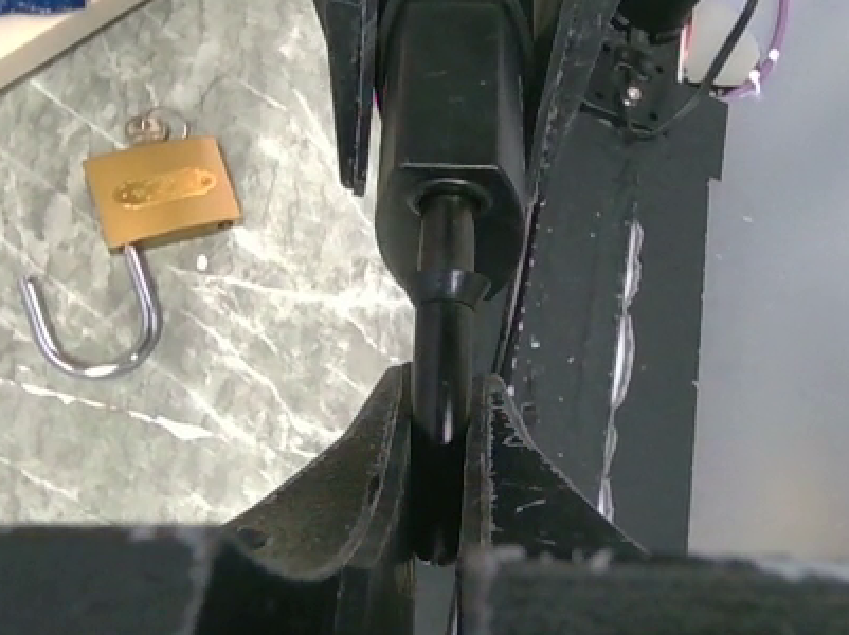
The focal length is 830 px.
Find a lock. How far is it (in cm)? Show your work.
Position in the image: (166, 191)
Opposite edges: (95, 207), (227, 174)
Size in the image = sqrt((227 - 95)**2 + (207 - 174)**2) = 136 px
Physical size ~ 6.6 cm
Depth = focal length * physical size / size in the image = 830 * 6.6 / 136 = 40.3 cm
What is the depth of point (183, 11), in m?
0.476
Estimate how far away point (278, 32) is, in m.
0.492
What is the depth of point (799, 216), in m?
0.570
